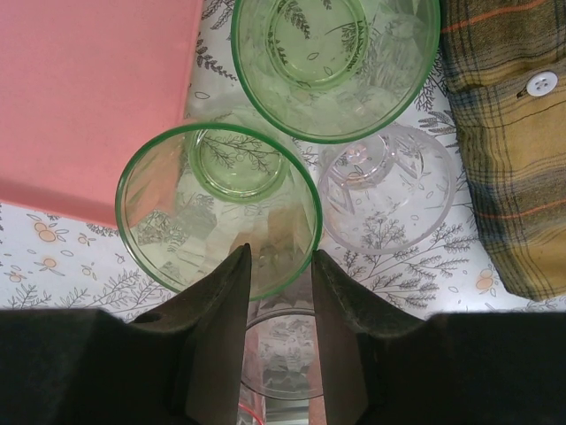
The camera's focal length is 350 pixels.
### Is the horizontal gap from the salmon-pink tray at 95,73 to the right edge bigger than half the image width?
yes

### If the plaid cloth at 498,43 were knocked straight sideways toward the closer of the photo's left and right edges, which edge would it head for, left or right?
right

